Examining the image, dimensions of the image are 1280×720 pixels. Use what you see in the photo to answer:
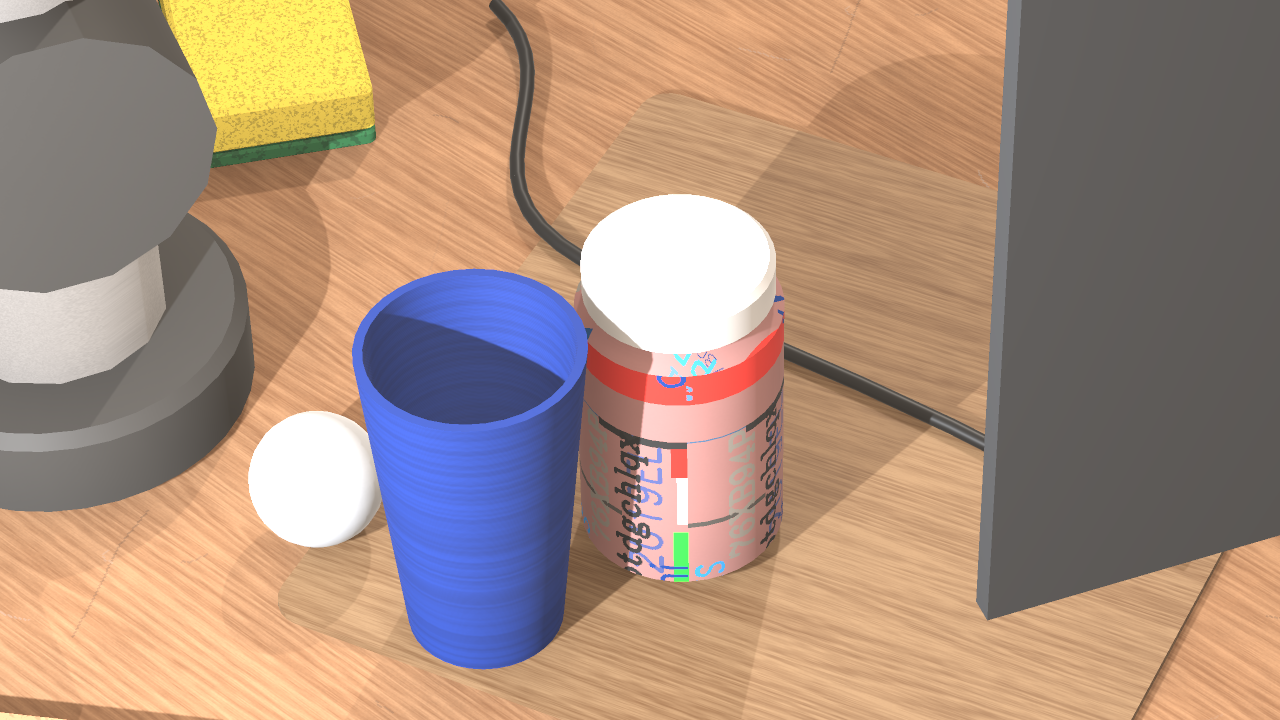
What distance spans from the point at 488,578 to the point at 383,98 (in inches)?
11.24

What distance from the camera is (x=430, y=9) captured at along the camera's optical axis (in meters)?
1.564

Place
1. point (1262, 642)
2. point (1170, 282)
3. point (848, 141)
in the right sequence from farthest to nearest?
point (848, 141) → point (1262, 642) → point (1170, 282)

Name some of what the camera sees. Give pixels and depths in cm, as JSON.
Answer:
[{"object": "jar", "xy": [681, 388], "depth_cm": 128.8}, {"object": "cup", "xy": [476, 480], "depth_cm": 126.0}]

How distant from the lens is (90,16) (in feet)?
4.199

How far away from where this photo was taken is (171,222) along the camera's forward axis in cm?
132.8

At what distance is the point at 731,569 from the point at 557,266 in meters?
0.159

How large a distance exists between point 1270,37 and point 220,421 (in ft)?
1.362

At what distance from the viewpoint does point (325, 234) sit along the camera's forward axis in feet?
4.847

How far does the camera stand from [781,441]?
133.8 centimetres

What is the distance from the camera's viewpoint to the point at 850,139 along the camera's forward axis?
4.948 ft

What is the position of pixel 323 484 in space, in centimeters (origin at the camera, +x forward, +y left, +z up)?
(133.8, 9.8, -3.8)

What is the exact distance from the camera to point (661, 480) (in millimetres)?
1316

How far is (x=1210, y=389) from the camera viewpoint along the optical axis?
1212 mm

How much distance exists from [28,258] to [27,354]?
6.0 centimetres

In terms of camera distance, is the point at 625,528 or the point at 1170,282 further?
the point at 625,528

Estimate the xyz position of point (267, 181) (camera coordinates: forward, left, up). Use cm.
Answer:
(149.8, 12.9, 6.2)

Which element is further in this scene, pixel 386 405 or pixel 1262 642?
pixel 1262 642
